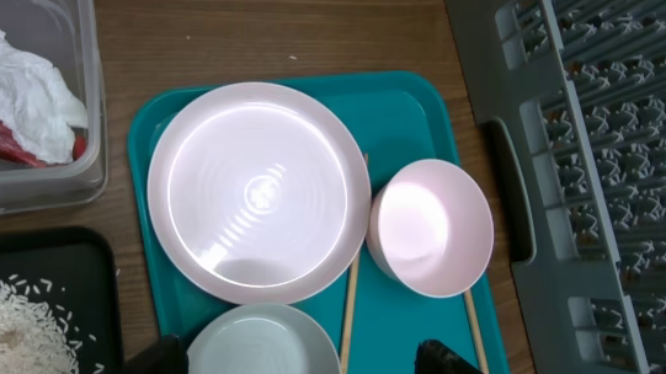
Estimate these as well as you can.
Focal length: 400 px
**To grab the teal tray at 388,103, do I steer left or right?
[a] right
[b] left**
[a]

**Which is closer to the gripper's fingertips, the bowl at 431,219 or the black tray at 62,255?
[a] the black tray
[b] the bowl**
[a]

**What's the distance between the gripper's fingertips and the plate at 259,182?
[a] 0.509 m
[b] 0.261 m**
[b]

**Say the depth of the teal tray at 388,103.
[a] 0.237 m
[b] 0.400 m**
[b]

